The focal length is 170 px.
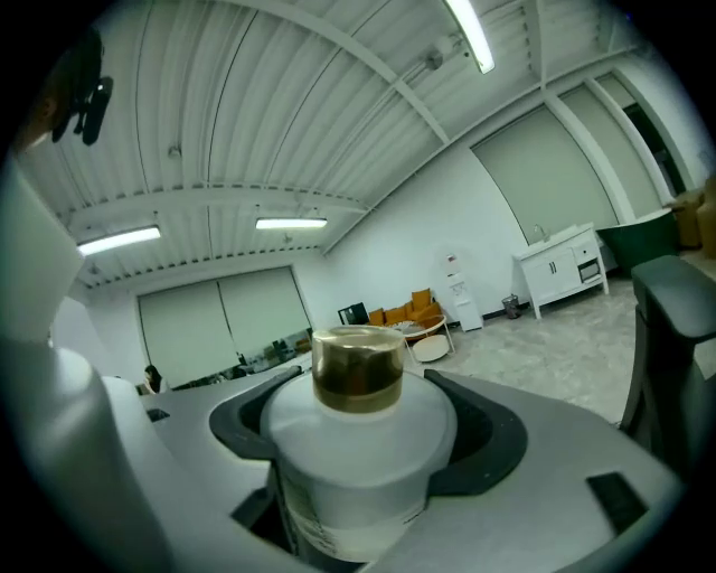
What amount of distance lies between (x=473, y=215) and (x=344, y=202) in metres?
2.254

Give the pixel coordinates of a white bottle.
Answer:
[356,463]

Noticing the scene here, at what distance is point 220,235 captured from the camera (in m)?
2.379

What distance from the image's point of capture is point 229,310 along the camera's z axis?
3067mm

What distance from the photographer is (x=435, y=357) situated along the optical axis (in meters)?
1.899

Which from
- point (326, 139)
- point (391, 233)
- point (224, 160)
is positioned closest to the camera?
point (224, 160)

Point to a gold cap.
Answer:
(356, 366)

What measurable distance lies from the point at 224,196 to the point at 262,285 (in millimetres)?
2430

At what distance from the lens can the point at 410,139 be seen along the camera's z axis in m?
1.983

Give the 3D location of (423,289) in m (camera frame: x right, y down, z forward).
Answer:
(1.185, 0.014, 3.065)

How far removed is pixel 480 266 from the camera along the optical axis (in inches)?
90.26

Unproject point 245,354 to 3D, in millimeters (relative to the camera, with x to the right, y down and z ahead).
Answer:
(-2429, 1389, 3037)

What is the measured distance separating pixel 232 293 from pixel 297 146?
3.178 metres

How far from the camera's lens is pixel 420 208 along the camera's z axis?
108.96 inches

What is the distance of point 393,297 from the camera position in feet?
11.739

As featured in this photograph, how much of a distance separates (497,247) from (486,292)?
2.322 ft

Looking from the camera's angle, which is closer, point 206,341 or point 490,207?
point 490,207

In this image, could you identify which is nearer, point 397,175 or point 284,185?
point 284,185

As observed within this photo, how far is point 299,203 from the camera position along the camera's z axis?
7.614ft
